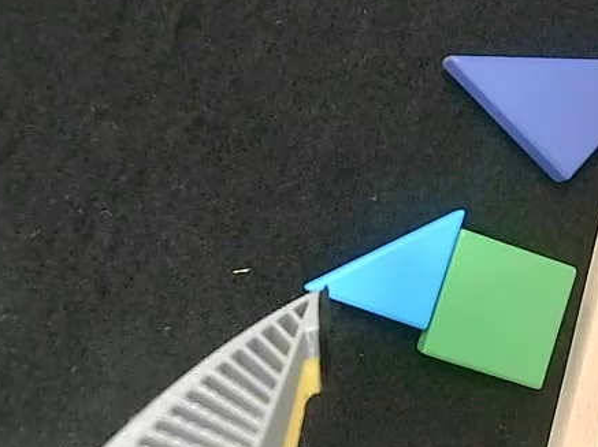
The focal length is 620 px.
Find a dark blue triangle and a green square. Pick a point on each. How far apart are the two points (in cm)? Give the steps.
Dark blue triangle: pixel (560, 108), depth ≈ 17.0 cm
Green square: pixel (498, 306), depth ≈ 16.5 cm
Difference across the image ≈ 5.6 cm
Depth difference = 17.0 - 16.5 = 0.5 cm
Total distance = √(difference across the image² + depth difference²) = √(5.6² + 0.5²) = 5.6 cm
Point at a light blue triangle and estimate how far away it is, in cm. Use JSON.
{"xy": [397, 276], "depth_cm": 16.1}
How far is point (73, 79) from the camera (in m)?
0.159
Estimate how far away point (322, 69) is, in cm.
16.8
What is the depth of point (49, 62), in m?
0.159
